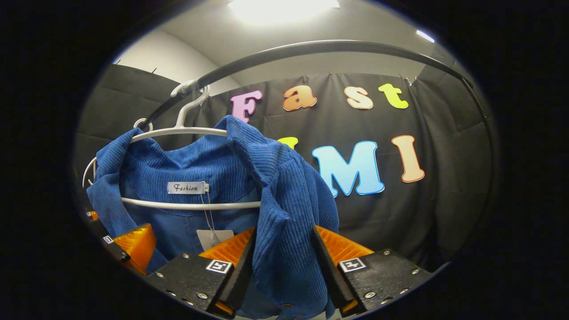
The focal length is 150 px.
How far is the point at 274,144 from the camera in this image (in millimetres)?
137

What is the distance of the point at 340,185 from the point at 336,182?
23 mm

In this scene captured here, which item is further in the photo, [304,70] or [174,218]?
[304,70]

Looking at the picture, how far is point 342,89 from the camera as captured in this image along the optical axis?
781 mm

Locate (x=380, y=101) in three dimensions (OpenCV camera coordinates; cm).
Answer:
(60.6, -44.6, 67.7)

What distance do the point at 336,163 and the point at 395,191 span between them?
357mm

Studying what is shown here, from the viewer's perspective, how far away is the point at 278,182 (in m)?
0.129

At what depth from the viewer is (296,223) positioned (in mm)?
123

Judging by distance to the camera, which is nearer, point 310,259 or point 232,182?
point 310,259

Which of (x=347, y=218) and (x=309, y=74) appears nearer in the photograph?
(x=347, y=218)

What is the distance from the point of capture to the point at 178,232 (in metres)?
0.116

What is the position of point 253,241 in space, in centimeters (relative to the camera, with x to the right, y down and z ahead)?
(-2.8, 7.6, 10.3)

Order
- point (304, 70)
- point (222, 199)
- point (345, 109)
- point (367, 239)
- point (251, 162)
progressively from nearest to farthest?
point (251, 162) < point (222, 199) < point (367, 239) < point (345, 109) < point (304, 70)

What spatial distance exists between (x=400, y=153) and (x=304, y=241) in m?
0.743

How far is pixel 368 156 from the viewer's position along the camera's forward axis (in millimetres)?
624

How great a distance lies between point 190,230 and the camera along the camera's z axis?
12.4cm

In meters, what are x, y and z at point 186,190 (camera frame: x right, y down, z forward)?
(-0.111, 0.035, 0.129)

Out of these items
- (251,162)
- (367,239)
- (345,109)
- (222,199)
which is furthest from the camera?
(345,109)

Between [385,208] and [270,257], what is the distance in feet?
2.221

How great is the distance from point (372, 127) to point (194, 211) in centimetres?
83.5

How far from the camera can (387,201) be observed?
1.753ft

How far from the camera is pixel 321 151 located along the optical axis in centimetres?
71.4

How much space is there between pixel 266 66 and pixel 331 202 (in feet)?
8.568
